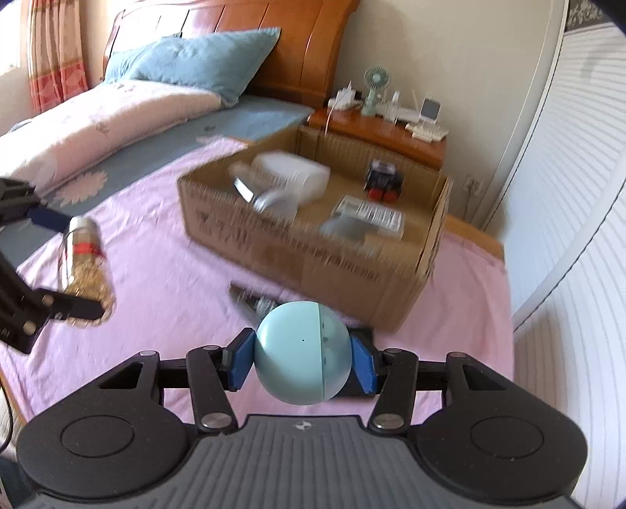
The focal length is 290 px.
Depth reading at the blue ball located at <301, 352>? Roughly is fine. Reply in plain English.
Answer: From the look of it, the blue ball located at <301, 352> is 12 cm from the camera.
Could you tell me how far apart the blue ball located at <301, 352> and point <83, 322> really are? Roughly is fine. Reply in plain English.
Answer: The blue ball located at <301, 352> and point <83, 322> sit about 14 cm from each other.
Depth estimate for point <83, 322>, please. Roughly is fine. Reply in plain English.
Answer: From the lens, point <83, 322> is about 14 cm away.
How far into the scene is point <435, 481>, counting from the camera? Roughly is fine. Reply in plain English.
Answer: The z-distance from the camera to point <435, 481> is 4 cm.
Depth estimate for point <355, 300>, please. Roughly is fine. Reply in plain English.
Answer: From where the picture was taken, point <355, 300> is about 24 cm away.
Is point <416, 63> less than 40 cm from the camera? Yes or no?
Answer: No.
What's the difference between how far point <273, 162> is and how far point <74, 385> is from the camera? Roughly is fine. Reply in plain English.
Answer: Relative to the camera, point <273, 162> is deeper than point <74, 385> by 17 cm.
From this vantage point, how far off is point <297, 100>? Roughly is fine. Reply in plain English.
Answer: From the lens, point <297, 100> is about 103 cm away.
